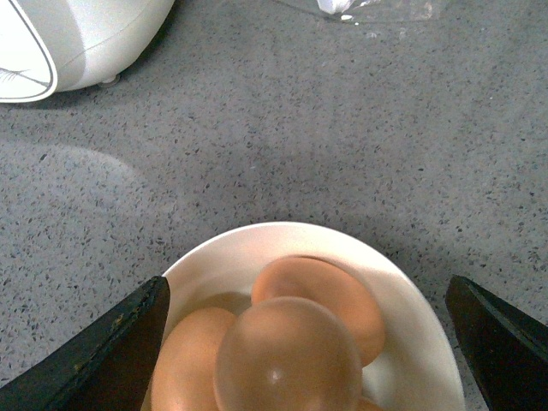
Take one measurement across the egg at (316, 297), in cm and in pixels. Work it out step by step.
True span ≈ 5.3 cm
Endpoints: (264, 268), (384, 335)
Span in pixels = √((384 − 264)² + (335 − 268)²) = 137 px
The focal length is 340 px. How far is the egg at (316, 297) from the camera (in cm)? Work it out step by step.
Depth = focal length × true span / span in pixels = 340 × 5.3 / 137 = 13.2 cm
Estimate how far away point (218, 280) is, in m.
0.142
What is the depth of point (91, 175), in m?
0.224
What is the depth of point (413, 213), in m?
0.188
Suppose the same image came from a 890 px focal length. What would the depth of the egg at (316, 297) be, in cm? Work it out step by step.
Depth = focal length × true span / span in pixels = 890 × 5.3 / 137 = 34.4 cm
